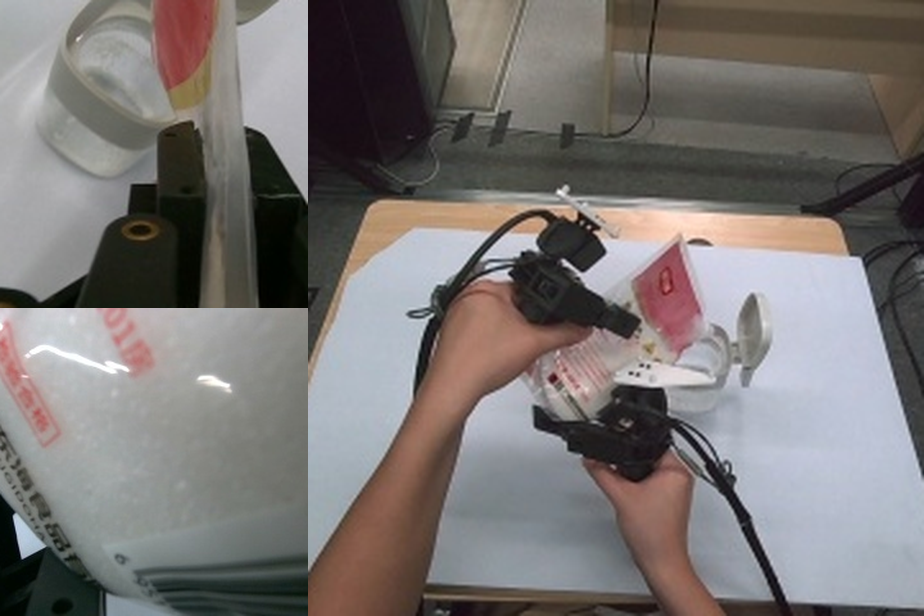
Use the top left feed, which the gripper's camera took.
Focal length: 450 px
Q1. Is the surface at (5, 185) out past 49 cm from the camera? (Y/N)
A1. N

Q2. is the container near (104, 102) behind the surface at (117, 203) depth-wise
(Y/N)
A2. N

